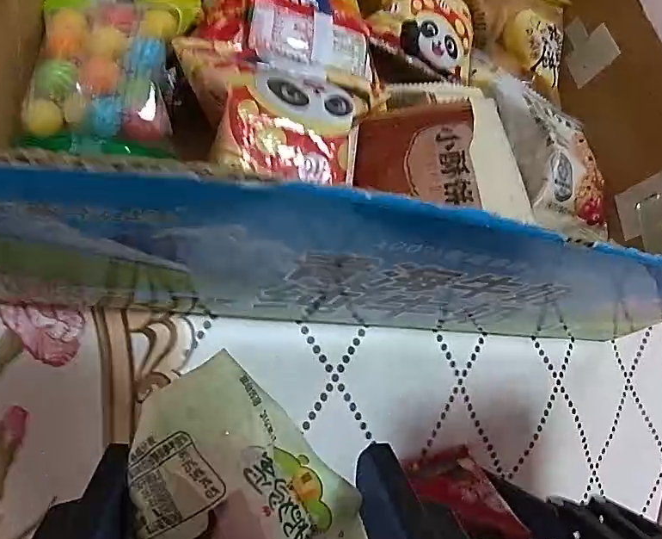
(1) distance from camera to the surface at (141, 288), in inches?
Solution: approximately 6.4 in
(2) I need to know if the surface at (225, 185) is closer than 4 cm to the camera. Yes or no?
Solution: no
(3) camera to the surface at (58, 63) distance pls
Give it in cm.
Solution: approximately 17.8 cm
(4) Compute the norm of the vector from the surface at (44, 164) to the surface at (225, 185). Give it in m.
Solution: approximately 0.034 m
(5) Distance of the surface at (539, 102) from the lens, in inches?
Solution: approximately 10.3 in
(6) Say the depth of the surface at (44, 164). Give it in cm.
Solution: approximately 8.5 cm
